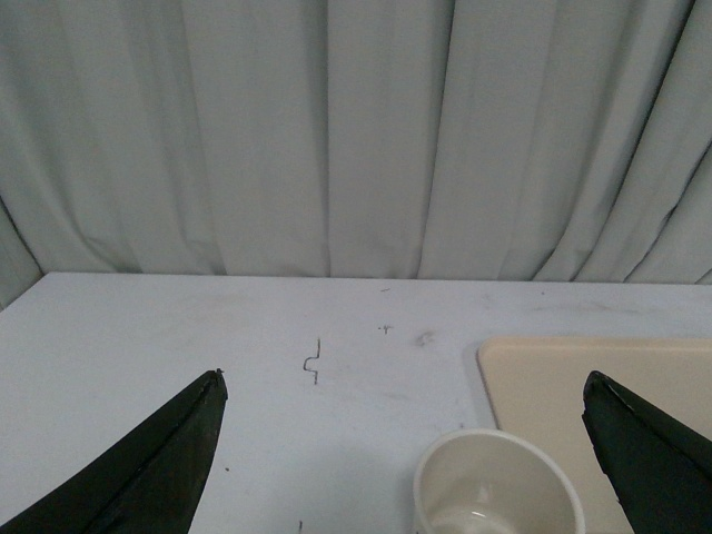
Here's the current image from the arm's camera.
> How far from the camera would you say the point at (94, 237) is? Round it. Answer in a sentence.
The depth is 58 cm.
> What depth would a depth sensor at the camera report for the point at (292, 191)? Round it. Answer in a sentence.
Its depth is about 52 cm.
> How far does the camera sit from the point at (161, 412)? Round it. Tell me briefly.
Around 8 cm.
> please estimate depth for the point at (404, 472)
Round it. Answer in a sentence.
It's 36 cm away.
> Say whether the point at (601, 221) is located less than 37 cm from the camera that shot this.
no
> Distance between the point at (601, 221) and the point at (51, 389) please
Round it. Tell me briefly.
Just about 64 cm.
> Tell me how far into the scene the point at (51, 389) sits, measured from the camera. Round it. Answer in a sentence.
It's about 44 cm away.
